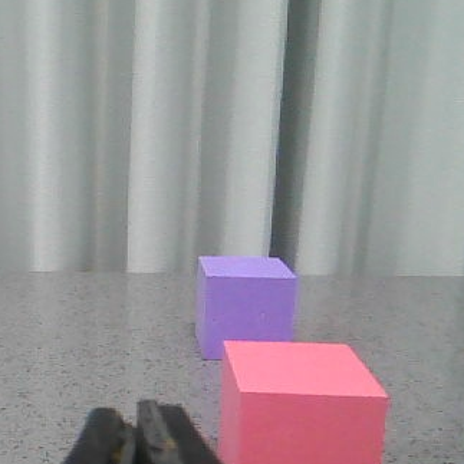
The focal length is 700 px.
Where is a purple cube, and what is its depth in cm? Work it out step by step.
Pixel: (244, 295)
Opposite edges: (197, 307), (295, 307)
Apparent size = 295 - 197 = 98 px
Real size: about 6.6 cm
Depth = focal length * real size / apparent size = 700 * 6.6 / 98 = 47.1 cm
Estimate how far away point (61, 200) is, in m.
0.70
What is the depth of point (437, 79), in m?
0.69
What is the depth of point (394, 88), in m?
0.70
